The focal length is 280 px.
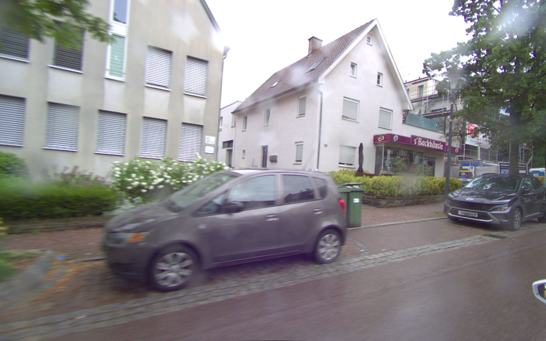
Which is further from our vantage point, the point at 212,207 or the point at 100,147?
the point at 100,147

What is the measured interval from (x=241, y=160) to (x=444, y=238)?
16894 mm

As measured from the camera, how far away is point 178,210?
11.8ft

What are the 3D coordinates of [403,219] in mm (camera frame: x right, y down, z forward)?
(3895, 1381, 8515)

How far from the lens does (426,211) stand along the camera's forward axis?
402 inches

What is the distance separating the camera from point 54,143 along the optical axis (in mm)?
9918

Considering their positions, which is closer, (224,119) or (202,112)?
(202,112)

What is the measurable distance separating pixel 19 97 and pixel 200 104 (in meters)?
6.06

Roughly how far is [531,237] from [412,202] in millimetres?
5707

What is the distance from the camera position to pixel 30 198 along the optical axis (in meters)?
6.21

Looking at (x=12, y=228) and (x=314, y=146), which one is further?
(x=314, y=146)

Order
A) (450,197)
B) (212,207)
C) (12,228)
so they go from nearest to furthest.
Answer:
(212,207) < (12,228) < (450,197)

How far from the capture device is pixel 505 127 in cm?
1415

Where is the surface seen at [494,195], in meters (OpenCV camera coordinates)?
(6.08, 0.60, 7.76)

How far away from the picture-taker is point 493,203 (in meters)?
7.95

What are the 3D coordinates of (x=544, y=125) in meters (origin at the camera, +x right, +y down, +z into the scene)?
(9.53, -1.61, 9.90)

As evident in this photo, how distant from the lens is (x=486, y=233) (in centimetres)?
777

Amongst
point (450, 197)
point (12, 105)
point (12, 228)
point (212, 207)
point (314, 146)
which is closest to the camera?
point (212, 207)

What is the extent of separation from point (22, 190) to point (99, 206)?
155cm

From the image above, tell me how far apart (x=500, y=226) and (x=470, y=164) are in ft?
44.1

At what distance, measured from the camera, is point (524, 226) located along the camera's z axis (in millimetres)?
8115

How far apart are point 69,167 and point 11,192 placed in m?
4.26

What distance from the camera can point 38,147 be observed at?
9580 millimetres
